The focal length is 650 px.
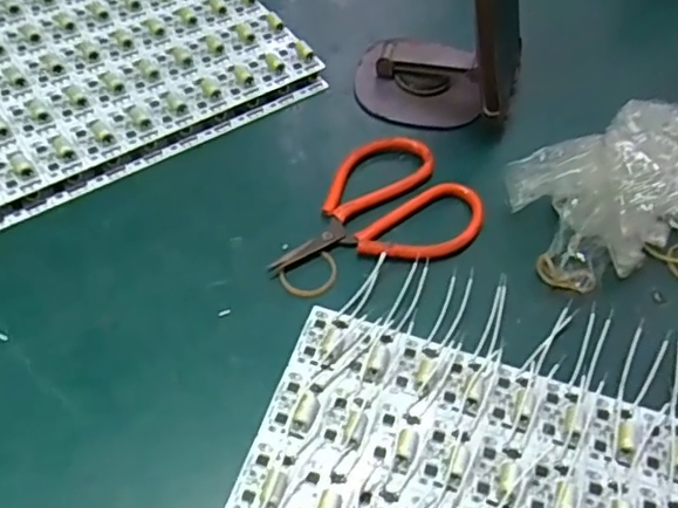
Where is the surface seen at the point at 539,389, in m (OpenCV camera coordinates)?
(0.091, 0.061, 0.295)

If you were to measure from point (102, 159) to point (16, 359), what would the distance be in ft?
0.388

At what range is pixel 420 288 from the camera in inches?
12.78

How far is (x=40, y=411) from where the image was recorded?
283 mm

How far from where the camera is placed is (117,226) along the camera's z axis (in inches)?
13.53

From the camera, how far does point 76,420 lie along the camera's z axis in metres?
0.282

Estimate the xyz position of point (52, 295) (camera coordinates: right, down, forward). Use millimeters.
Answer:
(-137, 20, 315)

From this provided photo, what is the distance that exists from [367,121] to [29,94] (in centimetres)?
19.6

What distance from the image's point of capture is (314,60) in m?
0.410

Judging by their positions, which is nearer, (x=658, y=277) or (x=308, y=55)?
(x=658, y=277)

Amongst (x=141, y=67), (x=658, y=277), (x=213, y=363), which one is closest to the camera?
(x=213, y=363)

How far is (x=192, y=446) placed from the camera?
279mm

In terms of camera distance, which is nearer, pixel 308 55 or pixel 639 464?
pixel 639 464

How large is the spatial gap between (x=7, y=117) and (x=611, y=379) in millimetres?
344

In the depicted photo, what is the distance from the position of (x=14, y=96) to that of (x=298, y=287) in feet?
0.662

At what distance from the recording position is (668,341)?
1.004 ft

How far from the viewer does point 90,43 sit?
405 mm

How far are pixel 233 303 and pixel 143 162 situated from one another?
0.359 feet

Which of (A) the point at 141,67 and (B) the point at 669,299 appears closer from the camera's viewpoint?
(B) the point at 669,299

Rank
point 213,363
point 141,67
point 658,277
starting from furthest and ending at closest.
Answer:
1. point 141,67
2. point 658,277
3. point 213,363

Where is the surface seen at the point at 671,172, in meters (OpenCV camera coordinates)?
(0.147, -0.036, 0.285)

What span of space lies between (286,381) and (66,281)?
120 millimetres

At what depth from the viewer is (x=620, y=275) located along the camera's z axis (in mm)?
336
